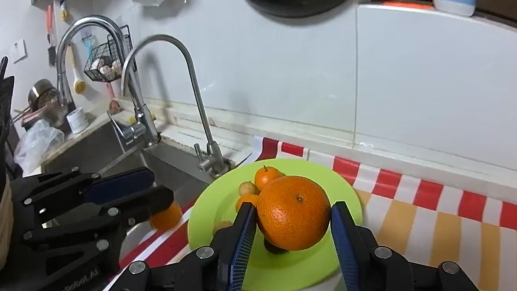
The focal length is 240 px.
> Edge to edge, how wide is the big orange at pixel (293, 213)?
1.4 inches
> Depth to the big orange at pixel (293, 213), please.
4.2 inches
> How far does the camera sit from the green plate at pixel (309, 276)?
8.1 inches
